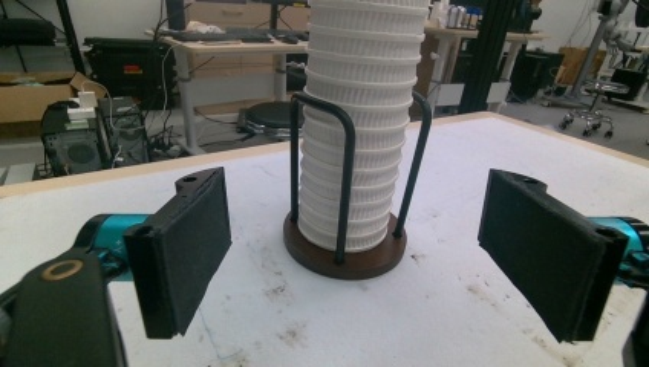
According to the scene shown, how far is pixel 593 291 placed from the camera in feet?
0.21

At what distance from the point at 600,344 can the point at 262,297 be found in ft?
0.74

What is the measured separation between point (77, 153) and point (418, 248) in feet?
4.51

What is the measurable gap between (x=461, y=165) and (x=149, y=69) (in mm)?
2492

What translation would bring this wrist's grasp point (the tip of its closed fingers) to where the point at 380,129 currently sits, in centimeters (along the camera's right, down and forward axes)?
(2.6, -4.0, 10.1)

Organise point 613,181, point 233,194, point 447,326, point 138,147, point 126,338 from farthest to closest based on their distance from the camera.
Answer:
point 138,147
point 613,181
point 233,194
point 447,326
point 126,338

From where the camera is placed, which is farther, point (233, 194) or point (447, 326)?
point (233, 194)

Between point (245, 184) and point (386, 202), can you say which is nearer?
point (386, 202)

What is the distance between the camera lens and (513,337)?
215 mm

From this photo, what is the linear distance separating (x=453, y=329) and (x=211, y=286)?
167 millimetres

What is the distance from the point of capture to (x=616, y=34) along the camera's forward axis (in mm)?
3497

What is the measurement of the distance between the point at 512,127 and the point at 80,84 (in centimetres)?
237.9

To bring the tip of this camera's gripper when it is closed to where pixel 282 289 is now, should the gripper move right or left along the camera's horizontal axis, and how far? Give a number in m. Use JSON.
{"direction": "left", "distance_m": 0.040}

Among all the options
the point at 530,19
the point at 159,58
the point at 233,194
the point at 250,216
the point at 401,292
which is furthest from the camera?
the point at 530,19

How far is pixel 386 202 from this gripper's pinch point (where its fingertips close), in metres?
0.15

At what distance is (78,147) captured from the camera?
1214mm

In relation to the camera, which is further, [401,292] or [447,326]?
[401,292]

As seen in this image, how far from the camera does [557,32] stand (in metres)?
4.16

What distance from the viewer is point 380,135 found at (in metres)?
0.22

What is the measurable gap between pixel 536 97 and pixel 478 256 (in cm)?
441.7

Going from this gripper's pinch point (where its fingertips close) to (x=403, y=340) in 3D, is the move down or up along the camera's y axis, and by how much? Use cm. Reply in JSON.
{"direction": "down", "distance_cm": 9.3}

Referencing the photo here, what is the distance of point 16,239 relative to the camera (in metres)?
0.26

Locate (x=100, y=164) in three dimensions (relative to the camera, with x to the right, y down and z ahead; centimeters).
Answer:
(-86.2, -6.6, 127.0)

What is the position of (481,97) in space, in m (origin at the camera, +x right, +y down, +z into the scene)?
(0.672, -0.360, 1.406)

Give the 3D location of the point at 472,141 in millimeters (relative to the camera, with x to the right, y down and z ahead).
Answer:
(248, -67, 552)

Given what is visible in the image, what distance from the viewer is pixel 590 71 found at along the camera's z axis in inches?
156.93

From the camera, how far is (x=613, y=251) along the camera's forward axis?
0.06 meters
